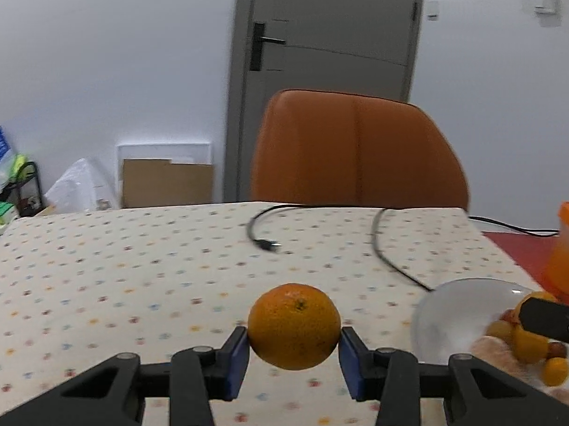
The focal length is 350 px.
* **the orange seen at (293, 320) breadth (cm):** 3.9
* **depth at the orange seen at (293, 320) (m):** 0.137
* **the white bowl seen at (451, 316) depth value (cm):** 26.8
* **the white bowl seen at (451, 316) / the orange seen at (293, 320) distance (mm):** 187
